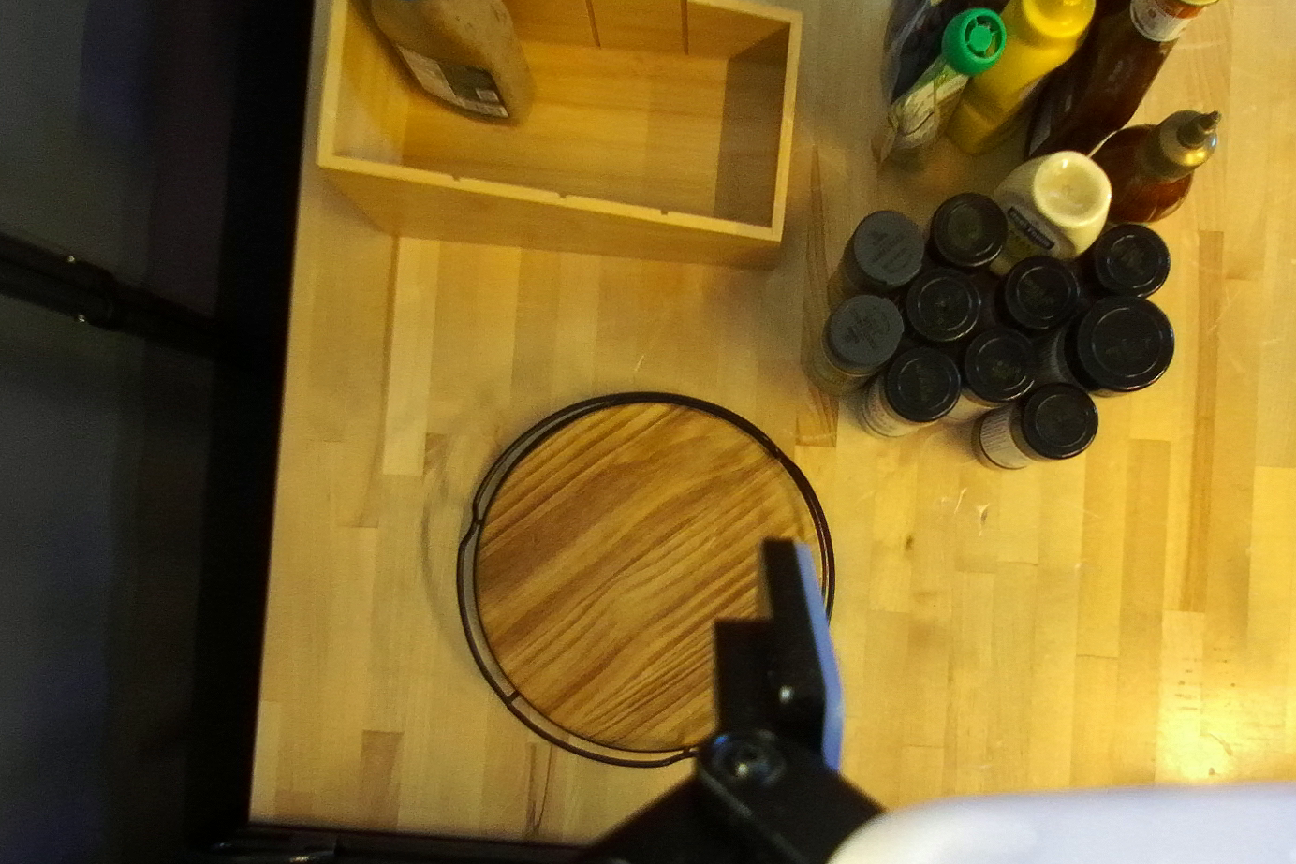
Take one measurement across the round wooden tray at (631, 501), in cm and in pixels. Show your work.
True size ≈ 24.5 cm
Opposite edges: (506, 702), (757, 428)
Size in pixels = √((757 - 506)² + (702 - 428)²) = 372 px
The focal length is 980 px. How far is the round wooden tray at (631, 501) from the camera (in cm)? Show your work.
Depth = focal length · true size / size in pixels = 980 · 24.5 / 372 = 64.5 cm
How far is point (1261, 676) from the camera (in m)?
0.665
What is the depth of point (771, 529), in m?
0.646
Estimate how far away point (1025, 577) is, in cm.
66.7
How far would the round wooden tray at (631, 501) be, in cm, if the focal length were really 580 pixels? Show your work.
Depth = focal length · true size / size in pixels = 580 · 24.5 / 372 = 38.2 cm
